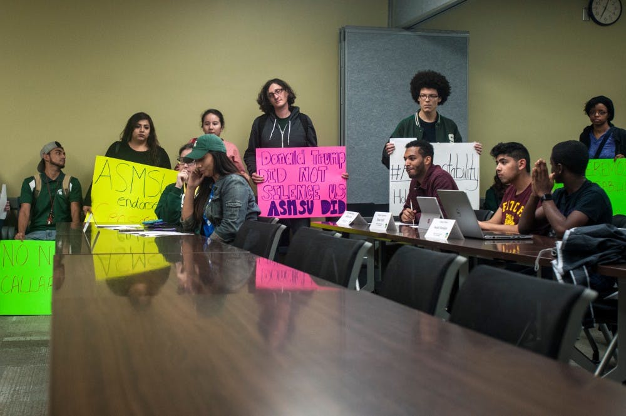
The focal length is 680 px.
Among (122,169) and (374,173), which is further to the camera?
(374,173)

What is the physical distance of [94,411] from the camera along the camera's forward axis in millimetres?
802

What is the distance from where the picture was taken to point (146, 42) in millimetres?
6898

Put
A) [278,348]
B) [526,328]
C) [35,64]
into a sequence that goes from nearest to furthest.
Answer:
[278,348]
[526,328]
[35,64]

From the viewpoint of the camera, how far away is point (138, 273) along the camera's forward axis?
2.06m

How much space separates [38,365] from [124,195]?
1.80 m

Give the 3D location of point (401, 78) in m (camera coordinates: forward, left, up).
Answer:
(7.29, -0.94, 1.38)

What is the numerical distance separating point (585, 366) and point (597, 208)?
798mm

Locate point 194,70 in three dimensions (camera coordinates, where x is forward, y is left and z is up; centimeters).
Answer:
(702, 121, 141)

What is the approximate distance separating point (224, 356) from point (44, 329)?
4.08 metres

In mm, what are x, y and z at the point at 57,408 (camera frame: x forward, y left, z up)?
(810, 302, -237)

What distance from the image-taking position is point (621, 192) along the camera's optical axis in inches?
218

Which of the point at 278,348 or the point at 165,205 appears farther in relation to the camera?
the point at 165,205

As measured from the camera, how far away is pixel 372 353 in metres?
1.08

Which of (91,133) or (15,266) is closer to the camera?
(15,266)

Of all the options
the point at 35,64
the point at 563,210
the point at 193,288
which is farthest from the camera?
the point at 35,64

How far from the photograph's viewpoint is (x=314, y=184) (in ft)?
18.2

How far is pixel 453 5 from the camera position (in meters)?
6.52

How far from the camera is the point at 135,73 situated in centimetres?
688

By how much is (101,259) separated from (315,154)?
10.6ft

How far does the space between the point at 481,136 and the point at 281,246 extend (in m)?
3.18

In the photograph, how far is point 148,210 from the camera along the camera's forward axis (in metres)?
5.32

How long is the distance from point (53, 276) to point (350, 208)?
462 centimetres
